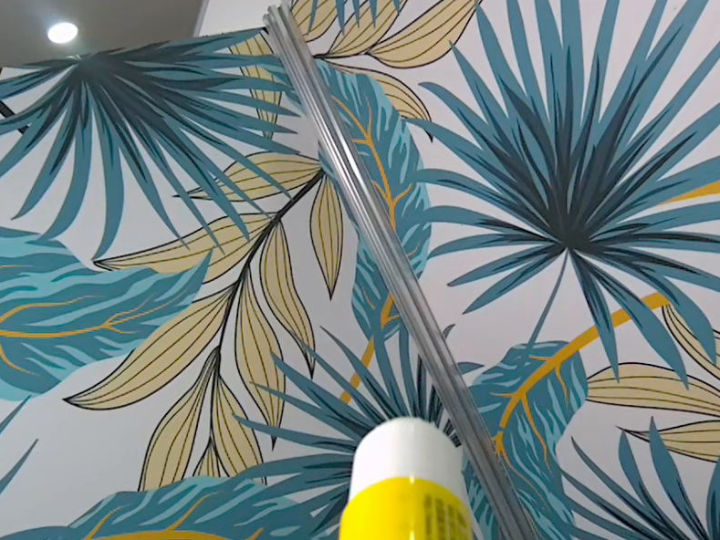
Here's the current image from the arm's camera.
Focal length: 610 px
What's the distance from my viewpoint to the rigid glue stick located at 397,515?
10.2 centimeters
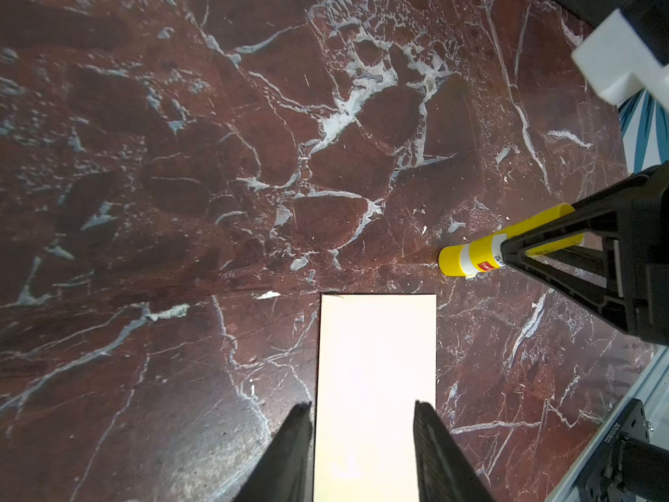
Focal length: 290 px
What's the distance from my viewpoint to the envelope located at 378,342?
22.1 centimeters
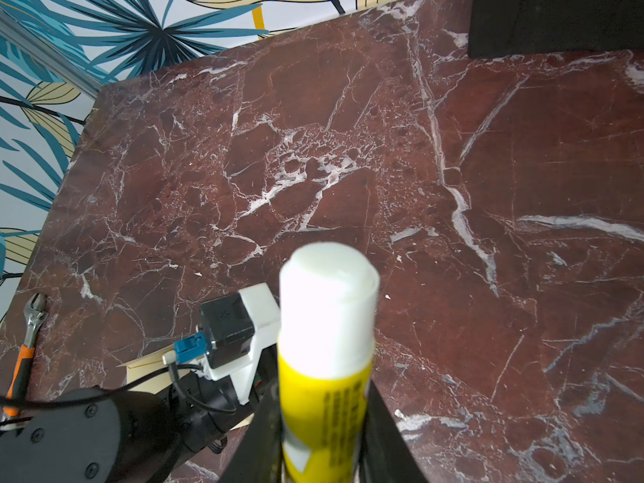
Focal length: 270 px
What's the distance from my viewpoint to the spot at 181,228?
42.6 centimeters
